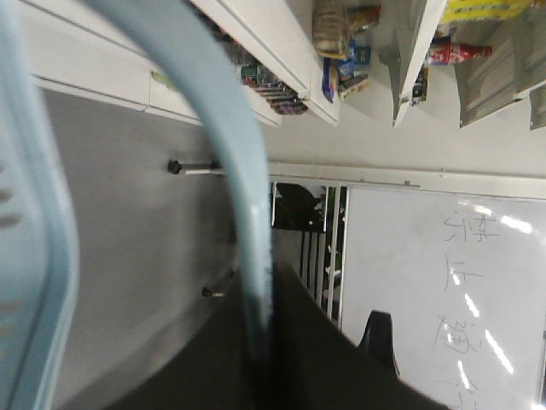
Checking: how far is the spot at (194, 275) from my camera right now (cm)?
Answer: 213 centimetres.
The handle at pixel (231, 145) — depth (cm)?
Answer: 8 centimetres.
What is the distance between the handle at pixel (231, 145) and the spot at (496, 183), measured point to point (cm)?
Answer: 223 centimetres.
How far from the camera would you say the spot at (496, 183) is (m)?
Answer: 2.01 metres.
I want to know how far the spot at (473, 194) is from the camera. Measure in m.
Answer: 1.87 metres.
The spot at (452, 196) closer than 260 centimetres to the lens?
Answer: Yes.
